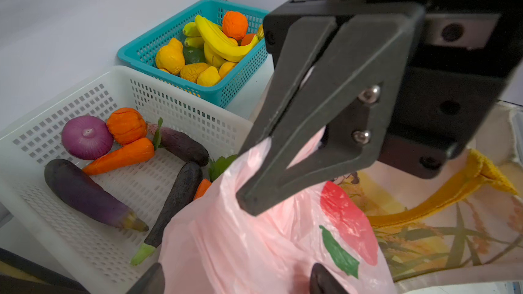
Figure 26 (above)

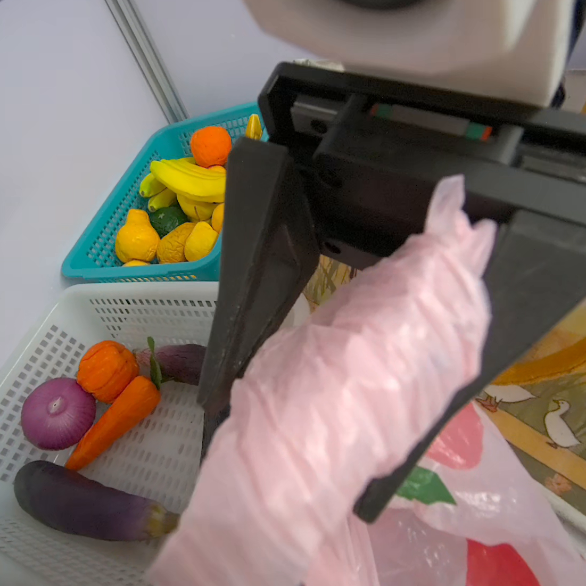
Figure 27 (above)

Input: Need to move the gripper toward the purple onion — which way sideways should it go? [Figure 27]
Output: Left.
